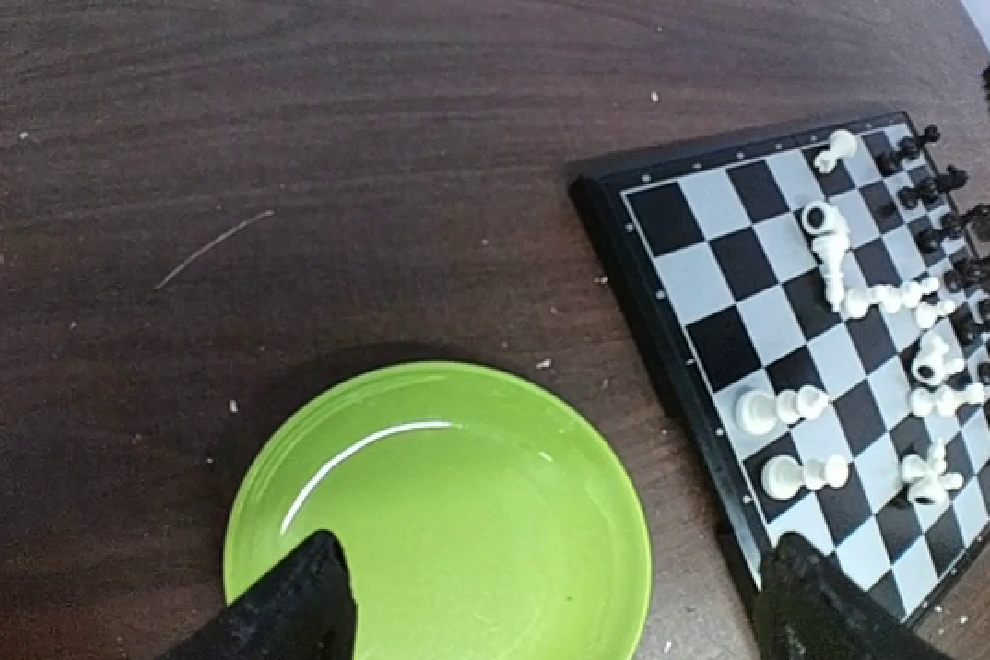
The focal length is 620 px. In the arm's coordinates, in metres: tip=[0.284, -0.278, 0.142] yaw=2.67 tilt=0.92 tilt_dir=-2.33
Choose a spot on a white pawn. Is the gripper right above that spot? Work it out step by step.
White pawn: pixel (843, 142)
Spot straight below the gripper: (428, 540)
Gap right in the picture ≈ 0.209 m
Gap up in the picture ≈ 0.204 m
Picture right, in the arm's axes = (cos(yaw), sin(yaw)) = (cos(2.67), sin(2.67)) = (-0.891, 0.454)
Picture up, in the arm's axes = (-sin(yaw), cos(yaw)) = (-0.454, -0.891)
Move = gap right * picture right + gap up * picture up = 0.209 * (-0.891, 0.454) + 0.204 * (-0.454, -0.891) = (-0.279, -0.087) m
Target = tip + move = (0.284, -0.278) + (-0.279, -0.087) = (0.005, -0.365) m
Distance to move = sqrt((-0.279)^2 + (-0.087)^2) = 0.292 m
Lined up (within 0.02 m)? 0.292 >= 0.02, so no
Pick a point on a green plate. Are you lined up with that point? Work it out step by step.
Green plate: pixel (483, 511)
Spot straight below the gripper: (428, 540)
Gap right in the picture ≈ 0.020 m
Gap up in the picture ≈ 0.012 m
Picture right, in the arm's axes = (cos(yaw), sin(yaw)) = (cos(2.67), sin(2.67)) = (-0.891, 0.454)
Picture up, in the arm's axes = (-sin(yaw), cos(yaw)) = (-0.454, -0.891)
Move = gap right * picture right + gap up * picture up = 0.020 * (-0.891, 0.454) + 0.012 * (-0.454, -0.891) = (-0.023, -0.002) m
Target = tip + move = (0.284, -0.278) + (-0.023, -0.002) = (0.261, -0.280) m
Distance to move = sqrt((-0.023)^2 + (-0.002)^2) = 0.023 m
Lined up (within 0.02 m)? 0.023 >= 0.02, so no
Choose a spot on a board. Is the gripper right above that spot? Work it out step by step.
Board: pixel (701, 240)
Spot straight below the gripper: (428, 540)
Gap right in the picture ≈ 0.111 m
Gap up in the picture ≈ 0.131 m
Picture right, in the arm's axes = (cos(yaw), sin(yaw)) = (cos(2.67), sin(2.67)) = (-0.891, 0.454)
Picture up, in the arm's axes = (-sin(yaw), cos(yaw)) = (-0.454, -0.891)
Move = gap right * picture right + gap up * picture up = 0.111 * (-0.891, 0.454) + 0.131 * (-0.454, -0.891) = (-0.158, -0.066) m
Target = tip + move = (0.284, -0.278) + (-0.158, -0.066) = (0.126, -0.344) m
Distance to move = sqrt((-0.158)^2 + (-0.066)^2) = 0.171 m
Lined up (within 0.02 m)? 0.171 >= 0.02, so no
